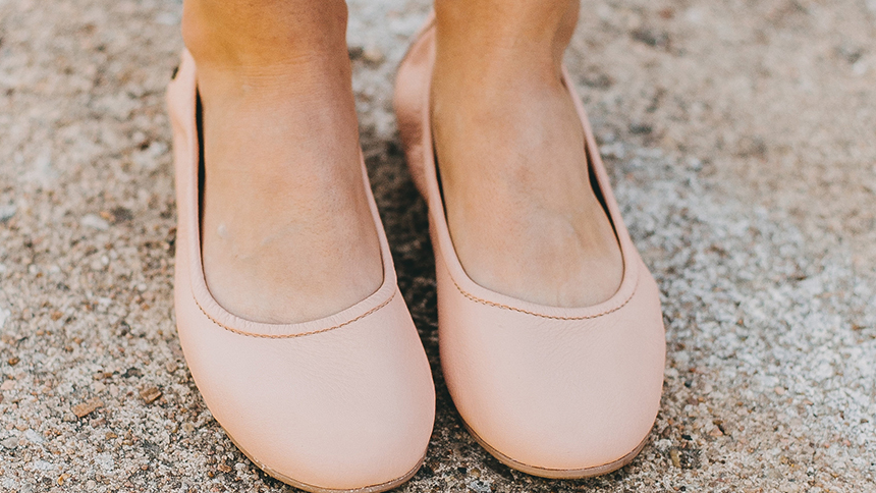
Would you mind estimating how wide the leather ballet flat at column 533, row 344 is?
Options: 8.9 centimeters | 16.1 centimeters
8.9 centimeters
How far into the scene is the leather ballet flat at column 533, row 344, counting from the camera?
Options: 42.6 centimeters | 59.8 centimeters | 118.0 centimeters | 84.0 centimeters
59.8 centimeters
